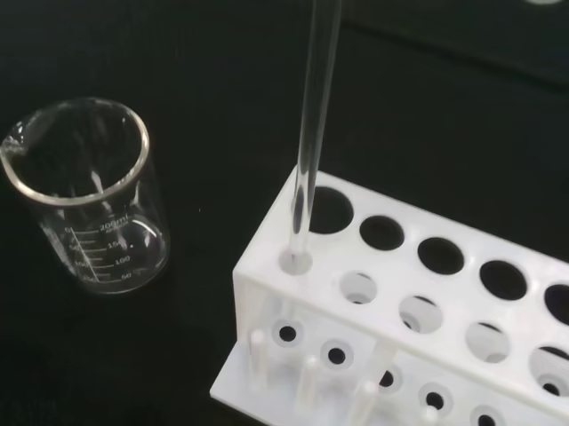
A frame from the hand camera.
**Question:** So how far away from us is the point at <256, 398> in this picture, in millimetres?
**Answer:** 291 millimetres

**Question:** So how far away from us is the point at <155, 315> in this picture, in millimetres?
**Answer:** 321 millimetres

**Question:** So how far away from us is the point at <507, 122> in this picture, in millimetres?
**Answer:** 427 millimetres

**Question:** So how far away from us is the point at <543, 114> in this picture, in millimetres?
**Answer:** 433 millimetres

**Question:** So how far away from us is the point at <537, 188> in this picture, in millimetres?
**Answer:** 390 millimetres

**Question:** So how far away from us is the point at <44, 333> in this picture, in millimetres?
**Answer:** 312 millimetres

